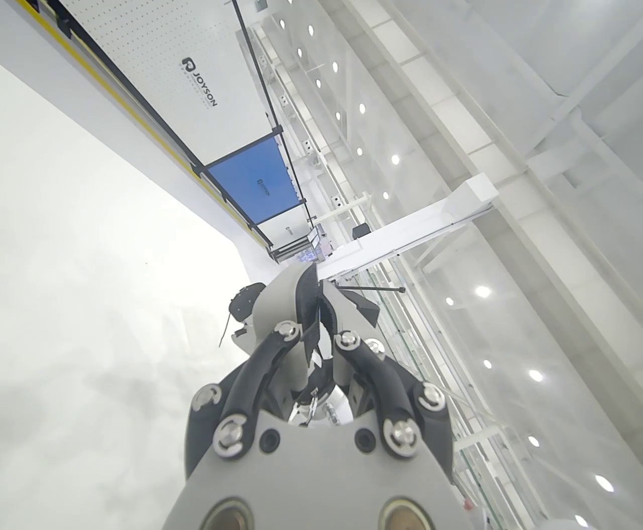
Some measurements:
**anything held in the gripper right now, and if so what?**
can't tell for sure

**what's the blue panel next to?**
The blue panel is next to a white panel with dark lettering on it.

**What's nearer the camera in this picture, point 437,258 or the ceiling at 503,125? Use a full sentence.**
Out of point 437,258 and the ceiling at 503,125, closest to the camera is the ceiling at 503,125.

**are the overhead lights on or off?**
on

**depth of point 555,453
Answer in feet. Use a full sentence.**
Relative to the camera, point 555,453 sits at a depth of 10.1 feet.

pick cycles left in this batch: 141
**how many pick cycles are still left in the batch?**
There are 141 pick cycles left in the batch.

**Give me the depth of point 476,33. Answer in feet. Use a full sentence.**
Point 476,33 lies at roughly 8.9 feet from the camera.

